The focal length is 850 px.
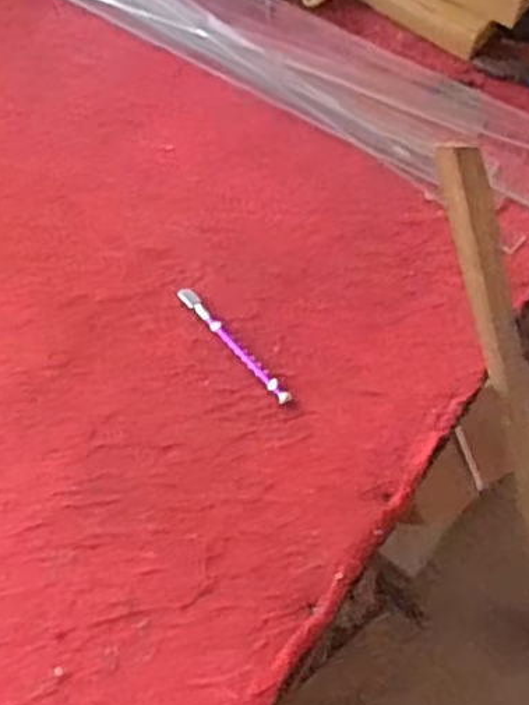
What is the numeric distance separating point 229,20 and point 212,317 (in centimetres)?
43.3

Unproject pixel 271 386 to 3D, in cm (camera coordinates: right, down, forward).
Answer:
(0.7, 3.3, 82.6)

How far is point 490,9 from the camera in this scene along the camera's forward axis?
102.2 cm

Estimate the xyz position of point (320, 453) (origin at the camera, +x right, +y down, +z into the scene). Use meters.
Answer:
(0.052, 0.094, 0.791)

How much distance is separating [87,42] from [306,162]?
0.326 m

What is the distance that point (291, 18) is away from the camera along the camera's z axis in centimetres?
108.4

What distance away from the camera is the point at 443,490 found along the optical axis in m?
1.465

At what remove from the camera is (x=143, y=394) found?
831 millimetres

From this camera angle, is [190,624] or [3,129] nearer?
[190,624]

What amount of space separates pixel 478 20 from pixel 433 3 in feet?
0.201

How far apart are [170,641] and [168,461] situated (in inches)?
6.24

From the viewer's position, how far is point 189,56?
3.414ft

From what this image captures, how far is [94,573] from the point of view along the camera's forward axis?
29.06 inches

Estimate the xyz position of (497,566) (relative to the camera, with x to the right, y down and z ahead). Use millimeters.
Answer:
(408, 375, 1467)

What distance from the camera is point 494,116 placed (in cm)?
101.9

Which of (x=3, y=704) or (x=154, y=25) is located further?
(x=154, y=25)

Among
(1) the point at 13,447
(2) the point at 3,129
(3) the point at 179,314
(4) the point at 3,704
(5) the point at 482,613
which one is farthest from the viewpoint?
(5) the point at 482,613

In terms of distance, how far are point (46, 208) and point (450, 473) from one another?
0.853 metres

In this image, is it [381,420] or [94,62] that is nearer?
[381,420]

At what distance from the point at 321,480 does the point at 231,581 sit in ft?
0.407

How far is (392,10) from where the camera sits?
1099 millimetres

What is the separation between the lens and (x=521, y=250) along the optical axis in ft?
3.023

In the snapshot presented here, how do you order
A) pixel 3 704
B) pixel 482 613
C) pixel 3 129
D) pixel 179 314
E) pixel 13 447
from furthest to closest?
pixel 482 613 > pixel 3 129 > pixel 179 314 > pixel 13 447 > pixel 3 704
